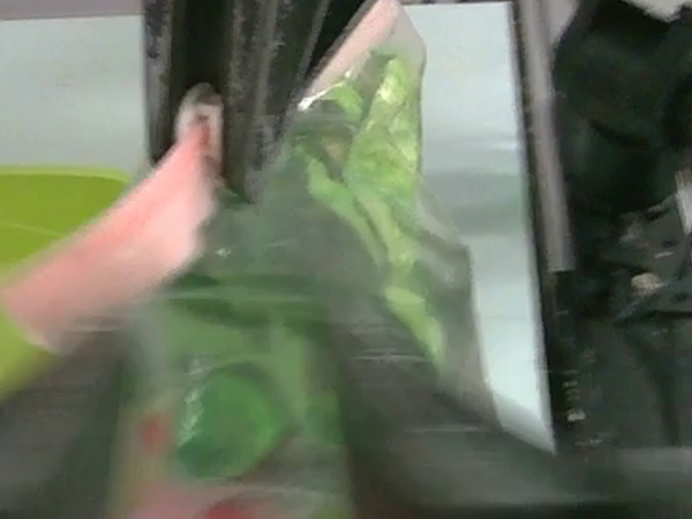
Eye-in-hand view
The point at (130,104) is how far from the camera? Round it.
65 cm

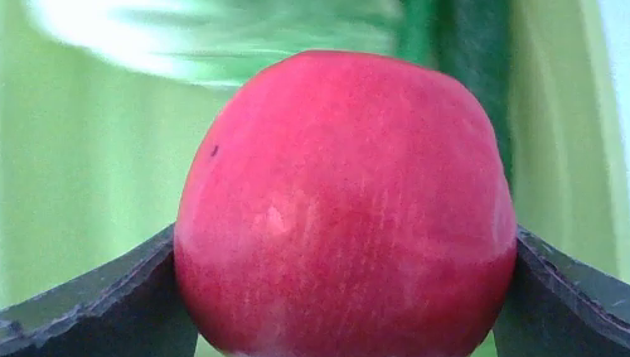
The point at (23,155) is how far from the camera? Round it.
27 cm

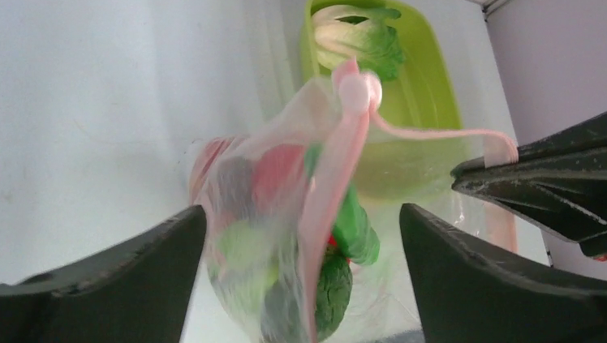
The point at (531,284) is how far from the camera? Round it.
7 cm

